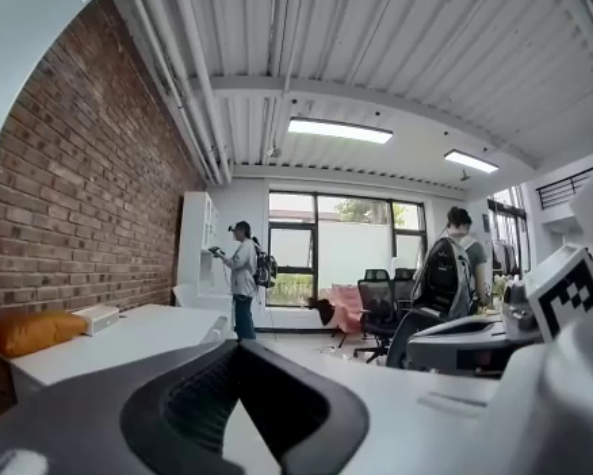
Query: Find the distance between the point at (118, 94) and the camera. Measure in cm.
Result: 78
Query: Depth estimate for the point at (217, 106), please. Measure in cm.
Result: 208
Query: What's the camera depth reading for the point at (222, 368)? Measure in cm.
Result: 8
